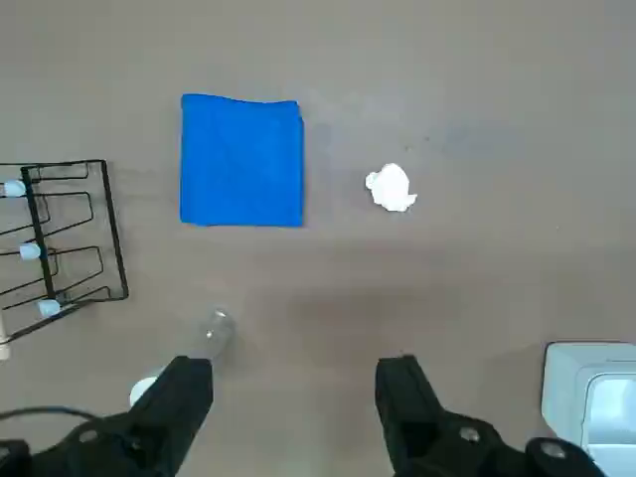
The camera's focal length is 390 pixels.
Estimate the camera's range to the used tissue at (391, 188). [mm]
Roughly 585 millimetres.
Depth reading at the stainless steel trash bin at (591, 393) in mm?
Roughly 516 millimetres.
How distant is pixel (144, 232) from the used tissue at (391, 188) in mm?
Roughly 397 millimetres.
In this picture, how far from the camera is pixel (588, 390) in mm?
Roughly 516 millimetres.
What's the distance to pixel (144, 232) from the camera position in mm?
Roughly 616 millimetres.
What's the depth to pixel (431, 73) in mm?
Roughly 560 millimetres.
